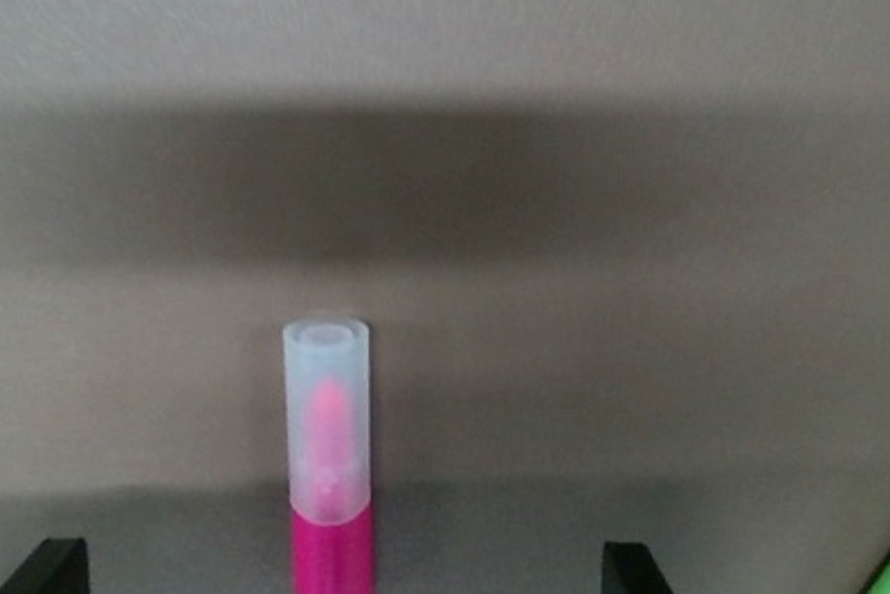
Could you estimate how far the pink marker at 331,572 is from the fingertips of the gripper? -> 0.2 in
